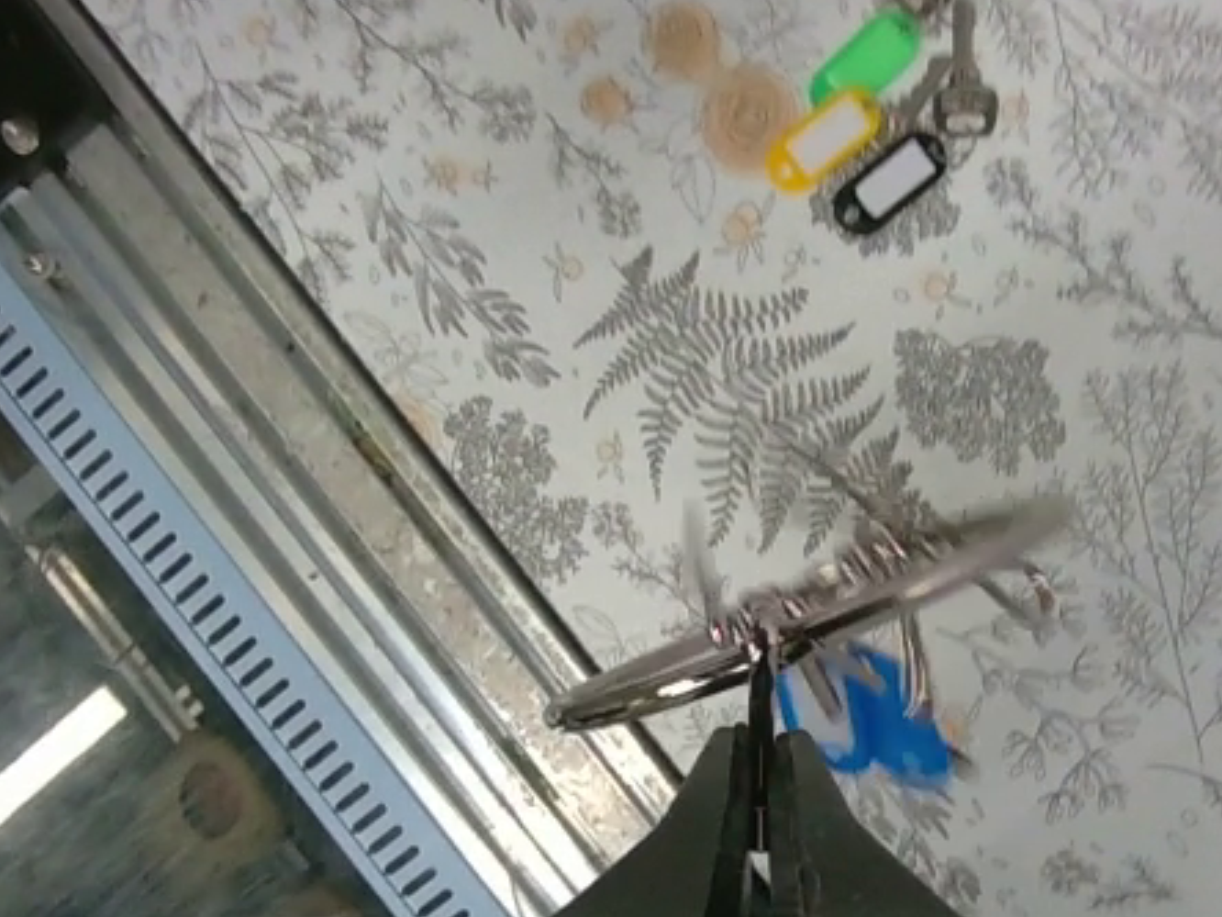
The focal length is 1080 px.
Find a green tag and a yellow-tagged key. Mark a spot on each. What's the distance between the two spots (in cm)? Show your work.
Green tag: at (884, 48), depth ~ 40.9 cm
Yellow-tagged key: at (849, 119), depth ~ 40.9 cm
Difference in the image plane ~ 3.1 cm
Depth difference = 40.9 - 40.9 = 0.0 cm
Straight-line distance = sqrt(difference in the image plane**2 + depth difference**2) = sqrt(3.1**2 + 0.0**2) = 3.1 cm
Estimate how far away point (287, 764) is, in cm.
45.0
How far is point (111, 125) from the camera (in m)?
0.437
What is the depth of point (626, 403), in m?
0.430
